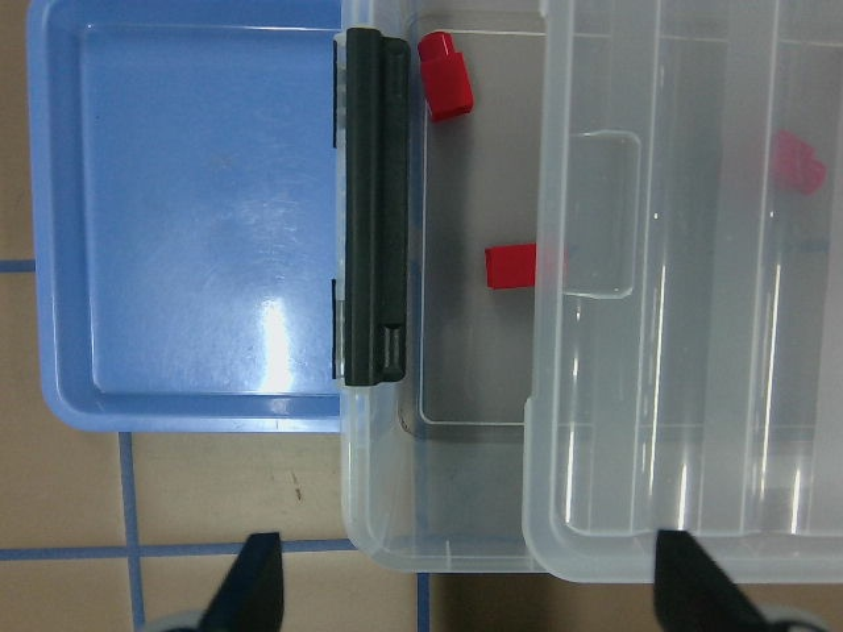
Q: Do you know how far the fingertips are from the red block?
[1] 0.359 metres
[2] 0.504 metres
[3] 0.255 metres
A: [1]
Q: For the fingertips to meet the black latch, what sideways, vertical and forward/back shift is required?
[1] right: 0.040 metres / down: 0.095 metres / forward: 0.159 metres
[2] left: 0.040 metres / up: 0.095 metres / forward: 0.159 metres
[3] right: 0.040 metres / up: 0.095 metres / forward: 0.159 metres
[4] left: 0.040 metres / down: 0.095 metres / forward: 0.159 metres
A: [2]
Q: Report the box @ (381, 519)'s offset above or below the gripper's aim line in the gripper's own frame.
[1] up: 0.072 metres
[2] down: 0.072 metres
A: [2]
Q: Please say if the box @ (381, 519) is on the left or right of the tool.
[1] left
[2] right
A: [1]
